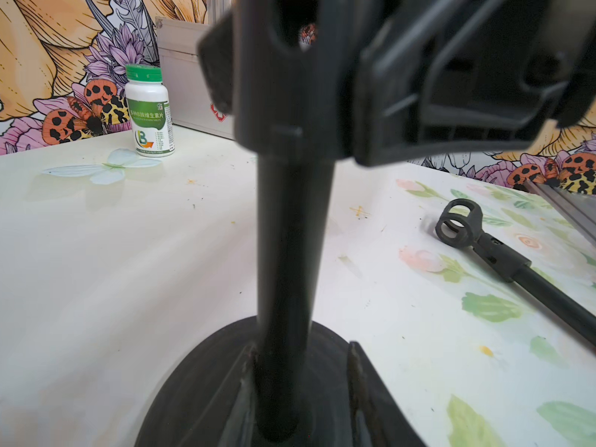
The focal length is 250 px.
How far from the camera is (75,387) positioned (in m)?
0.129

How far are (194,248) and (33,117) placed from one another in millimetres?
356

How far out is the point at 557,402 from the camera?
0.147 metres

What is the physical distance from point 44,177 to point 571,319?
51.5 centimetres

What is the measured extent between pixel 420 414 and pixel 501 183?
1.809ft

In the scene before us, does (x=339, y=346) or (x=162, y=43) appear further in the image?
(x=162, y=43)

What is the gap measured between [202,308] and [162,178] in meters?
0.208

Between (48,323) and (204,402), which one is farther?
(48,323)

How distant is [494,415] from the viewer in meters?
0.138

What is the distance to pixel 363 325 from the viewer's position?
17.5cm

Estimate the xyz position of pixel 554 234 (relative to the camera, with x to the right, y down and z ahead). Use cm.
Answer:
(33.5, 1.4, 31.7)

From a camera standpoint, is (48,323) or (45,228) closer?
(48,323)

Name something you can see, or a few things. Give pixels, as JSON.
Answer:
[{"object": "slim black upright pole", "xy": [291, 251]}]

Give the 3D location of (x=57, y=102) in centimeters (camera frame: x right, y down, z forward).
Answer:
(-36.1, -17.1, 38.0)

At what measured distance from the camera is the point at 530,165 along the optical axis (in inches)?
18.93

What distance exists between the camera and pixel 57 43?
1.175 ft

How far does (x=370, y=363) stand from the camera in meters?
0.081

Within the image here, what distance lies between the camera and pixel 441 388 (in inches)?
5.75
